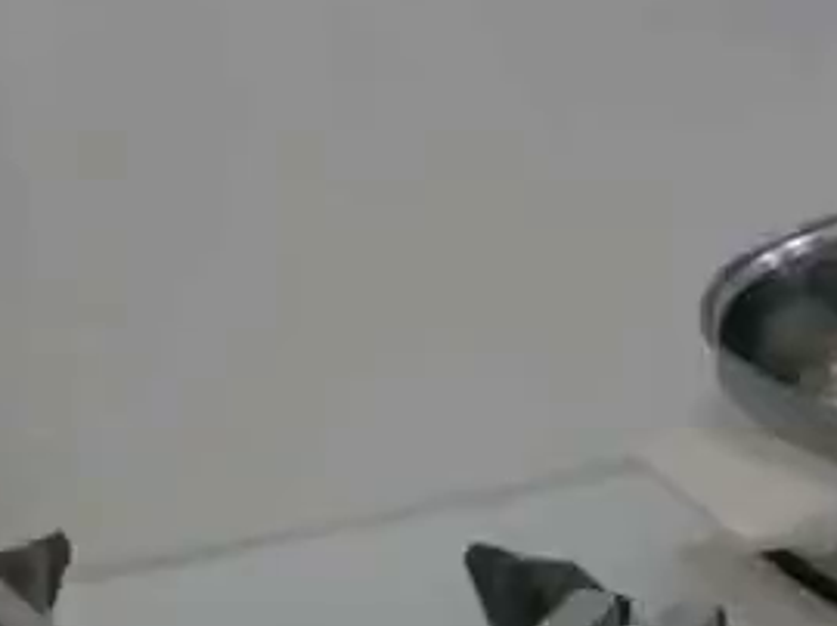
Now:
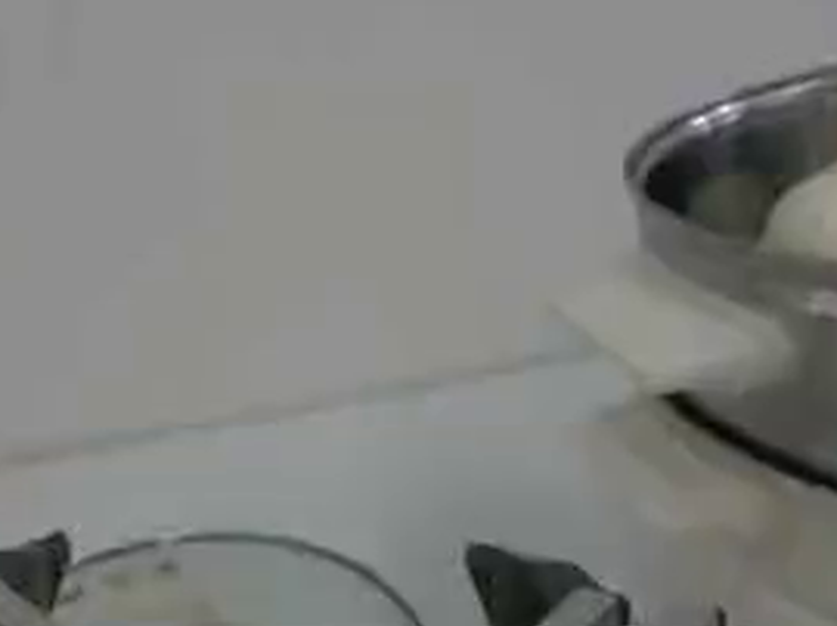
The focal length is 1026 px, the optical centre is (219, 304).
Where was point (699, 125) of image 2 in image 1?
[767, 261]
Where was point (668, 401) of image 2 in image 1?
[759, 555]
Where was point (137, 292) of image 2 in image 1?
[216, 408]
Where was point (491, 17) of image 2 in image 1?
[554, 139]
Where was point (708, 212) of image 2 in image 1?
[783, 345]
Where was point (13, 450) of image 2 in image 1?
[96, 562]
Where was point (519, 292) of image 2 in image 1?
[591, 402]
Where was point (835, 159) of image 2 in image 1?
out of view
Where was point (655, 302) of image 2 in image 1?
[737, 455]
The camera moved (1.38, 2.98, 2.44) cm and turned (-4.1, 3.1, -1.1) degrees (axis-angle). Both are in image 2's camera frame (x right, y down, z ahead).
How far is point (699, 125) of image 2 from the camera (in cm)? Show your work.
In image 1: (767, 261)
Lens distortion: small
Corrected for the turn = (767, 261) rotated by (4.1, -3.1, 1.1) degrees = (702, 199)
Disparity in y = 199 - 125 = 74 px
Pixels from centre = 199 - 304 = -105 px
Depth = (focal length * move down - pixels from centre * move ahead) / disparity = (1026 * 2.98 - (-105) * 2.44) / 74 = (3057.48 - (-256.2)) / 74 = 3313.68 / 74 = 44.8 cm
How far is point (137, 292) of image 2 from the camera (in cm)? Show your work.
In image 1: (216, 408)
Lens distortion: small
Corrected for the turn = (216, 408) rotated by (4.1, -3.1, 1.1) degrees = (159, 334)
Disparity in y = 334 - 292 = 42 px
Pixels from centre = 334 - 304 = 30 px
Depth = (focal length * move down - pixels from centre * move ahead) / disparity = (1026 * 2.98 - 30 * 2.44) / 42 = (3057.48 - 73.2) / 42 = 2984.28 / 42 = 71.1 cm
